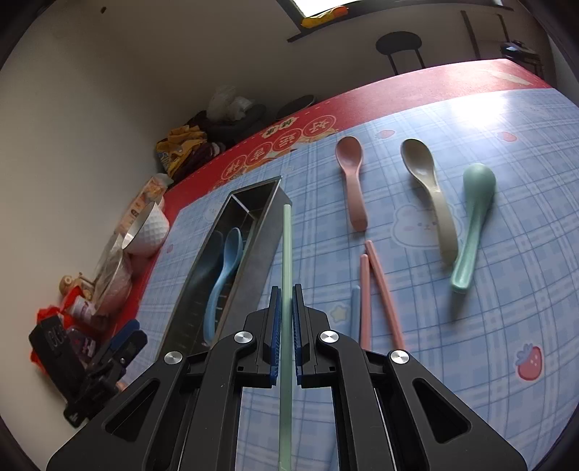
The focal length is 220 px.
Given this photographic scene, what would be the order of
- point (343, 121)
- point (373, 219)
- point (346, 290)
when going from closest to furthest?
point (346, 290)
point (373, 219)
point (343, 121)

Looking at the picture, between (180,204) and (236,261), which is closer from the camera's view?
(236,261)

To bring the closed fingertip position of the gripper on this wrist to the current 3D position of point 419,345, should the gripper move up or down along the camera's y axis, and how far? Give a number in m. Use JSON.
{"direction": "down", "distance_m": 0.036}

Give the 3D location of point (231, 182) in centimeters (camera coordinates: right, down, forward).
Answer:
(-11.1, -12.0, 44.4)

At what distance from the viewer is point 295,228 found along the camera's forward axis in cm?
25.9

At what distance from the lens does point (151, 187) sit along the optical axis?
0.743 meters

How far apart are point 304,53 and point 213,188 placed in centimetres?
95.3

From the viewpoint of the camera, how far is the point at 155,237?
45.9 centimetres

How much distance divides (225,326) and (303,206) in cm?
16.7

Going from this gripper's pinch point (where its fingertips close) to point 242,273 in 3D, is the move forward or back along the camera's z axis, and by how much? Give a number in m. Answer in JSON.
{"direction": "forward", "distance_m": 0.072}

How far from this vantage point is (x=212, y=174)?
1.821 feet

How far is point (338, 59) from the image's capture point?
0.848m

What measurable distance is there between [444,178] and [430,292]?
123 millimetres

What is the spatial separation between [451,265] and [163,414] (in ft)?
0.623

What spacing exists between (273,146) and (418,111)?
295 millimetres

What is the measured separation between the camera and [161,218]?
481mm

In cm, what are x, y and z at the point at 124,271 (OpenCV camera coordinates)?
(-38.0, 7.3, 42.6)

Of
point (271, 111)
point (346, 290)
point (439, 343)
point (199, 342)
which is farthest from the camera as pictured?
point (271, 111)

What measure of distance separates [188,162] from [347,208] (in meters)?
0.780

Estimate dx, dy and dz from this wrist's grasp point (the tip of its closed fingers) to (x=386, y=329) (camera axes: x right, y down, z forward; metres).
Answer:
(0.072, 0.028, 0.012)

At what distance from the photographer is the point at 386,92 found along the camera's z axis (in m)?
0.342

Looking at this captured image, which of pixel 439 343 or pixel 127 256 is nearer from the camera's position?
pixel 439 343

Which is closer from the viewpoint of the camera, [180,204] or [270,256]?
[270,256]

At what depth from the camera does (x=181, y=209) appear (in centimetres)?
53.6

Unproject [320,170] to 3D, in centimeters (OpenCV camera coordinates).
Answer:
(4.9, -9.8, 30.0)

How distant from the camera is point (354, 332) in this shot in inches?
6.07

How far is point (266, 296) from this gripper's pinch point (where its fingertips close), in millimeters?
98
